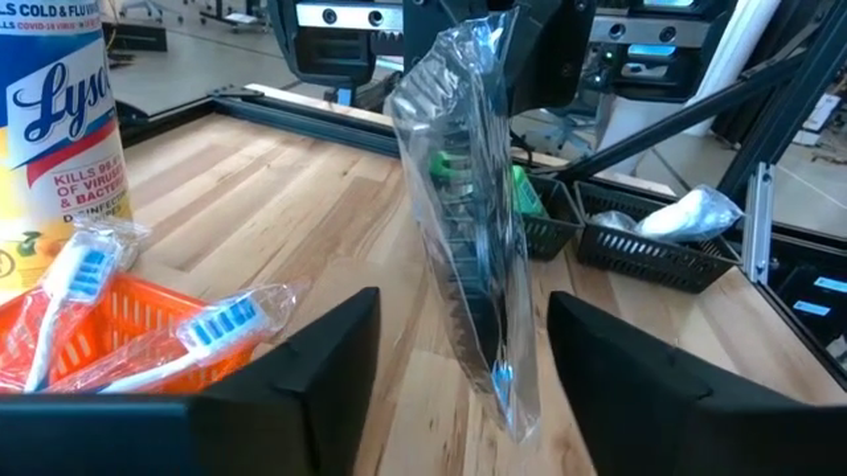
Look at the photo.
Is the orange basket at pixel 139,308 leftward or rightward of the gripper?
Looks like left.
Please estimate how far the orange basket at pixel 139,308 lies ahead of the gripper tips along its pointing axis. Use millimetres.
That'd be 106 millimetres.
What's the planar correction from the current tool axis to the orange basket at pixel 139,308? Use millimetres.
Move the gripper 165 millimetres to the left and 57 millimetres down.
